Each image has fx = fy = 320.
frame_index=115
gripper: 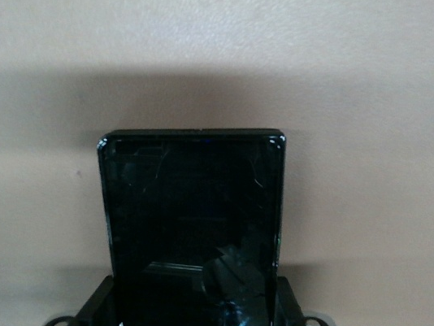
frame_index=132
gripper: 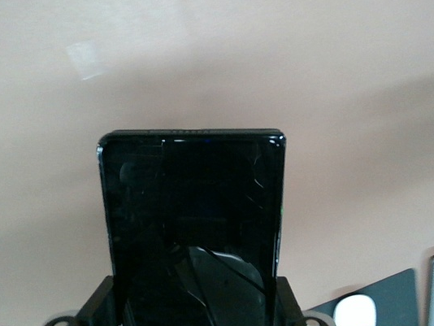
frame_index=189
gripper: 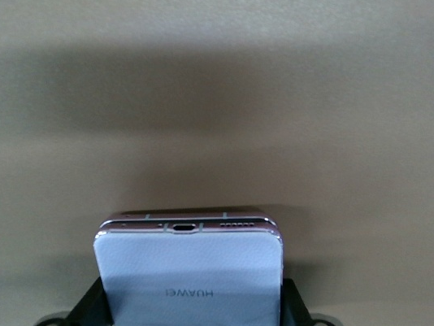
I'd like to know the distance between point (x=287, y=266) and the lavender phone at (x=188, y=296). Roughly 1.8 inches.
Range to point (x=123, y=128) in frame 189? Roughly 4.7 inches.
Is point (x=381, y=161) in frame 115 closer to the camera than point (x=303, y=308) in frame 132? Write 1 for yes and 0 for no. 1
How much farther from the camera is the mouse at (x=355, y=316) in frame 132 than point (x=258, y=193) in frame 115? 13.3 inches.
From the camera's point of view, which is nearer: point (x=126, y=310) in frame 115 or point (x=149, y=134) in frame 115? Point (x=149, y=134) in frame 115.
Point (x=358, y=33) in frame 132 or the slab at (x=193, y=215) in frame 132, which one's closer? The slab at (x=193, y=215) in frame 132.
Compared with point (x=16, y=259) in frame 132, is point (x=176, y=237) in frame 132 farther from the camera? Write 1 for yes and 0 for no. 0
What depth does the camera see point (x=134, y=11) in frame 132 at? Roughly 10.9 inches.
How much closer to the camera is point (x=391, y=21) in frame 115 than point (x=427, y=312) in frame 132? 15.2 inches.
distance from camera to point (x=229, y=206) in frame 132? Roughly 4.9 inches.
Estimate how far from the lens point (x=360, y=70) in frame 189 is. Roughly 4.3 inches.
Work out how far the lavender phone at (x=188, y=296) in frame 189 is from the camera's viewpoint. Roughly 5.0 inches.
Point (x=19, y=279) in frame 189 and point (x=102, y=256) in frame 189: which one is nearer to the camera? Point (x=102, y=256) in frame 189.
